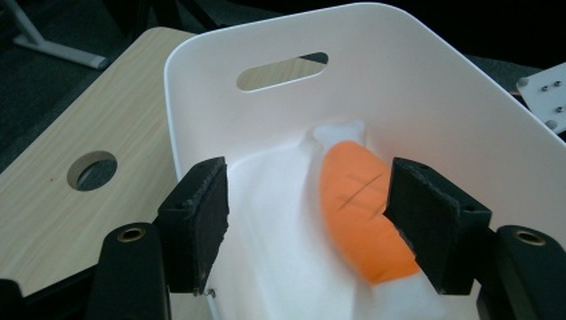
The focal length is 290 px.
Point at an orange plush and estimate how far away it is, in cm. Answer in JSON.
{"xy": [370, 244], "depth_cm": 21.4}
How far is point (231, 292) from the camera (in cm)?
23.5
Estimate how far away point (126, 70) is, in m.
0.382
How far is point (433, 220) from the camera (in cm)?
7.7
